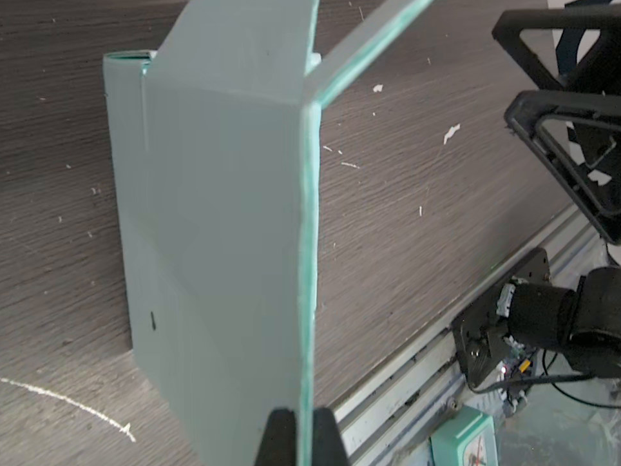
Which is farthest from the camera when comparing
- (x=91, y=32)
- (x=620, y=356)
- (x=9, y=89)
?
(x=620, y=356)

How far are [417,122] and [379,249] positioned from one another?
0.396 feet

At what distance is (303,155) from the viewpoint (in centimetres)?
7.2

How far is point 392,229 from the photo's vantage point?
0.382 meters

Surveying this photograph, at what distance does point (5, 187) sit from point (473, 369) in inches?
16.53

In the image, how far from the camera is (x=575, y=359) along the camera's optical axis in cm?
42.0

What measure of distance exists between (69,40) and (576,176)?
0.847 feet

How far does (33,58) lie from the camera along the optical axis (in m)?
0.205

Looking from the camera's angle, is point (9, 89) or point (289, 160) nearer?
point (289, 160)

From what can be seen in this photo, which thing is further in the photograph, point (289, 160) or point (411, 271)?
point (411, 271)

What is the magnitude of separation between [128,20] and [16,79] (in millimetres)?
67

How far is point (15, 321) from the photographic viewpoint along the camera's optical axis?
0.207 meters

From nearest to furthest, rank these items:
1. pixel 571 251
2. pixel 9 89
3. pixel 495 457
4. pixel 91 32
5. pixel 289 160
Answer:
pixel 289 160
pixel 9 89
pixel 91 32
pixel 495 457
pixel 571 251

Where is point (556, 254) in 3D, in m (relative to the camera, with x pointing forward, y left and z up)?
(0.587, -0.323, -0.024)

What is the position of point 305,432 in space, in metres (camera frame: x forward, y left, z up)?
(0.084, 0.001, -0.034)

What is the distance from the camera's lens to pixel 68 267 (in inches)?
8.66

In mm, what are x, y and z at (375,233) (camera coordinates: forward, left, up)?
(369, -54, 2)

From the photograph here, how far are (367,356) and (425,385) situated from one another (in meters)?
0.084

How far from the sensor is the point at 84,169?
0.730 feet

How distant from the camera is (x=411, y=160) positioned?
1.307 ft

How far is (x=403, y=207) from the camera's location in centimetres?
39.1

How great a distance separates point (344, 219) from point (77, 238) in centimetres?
19.3
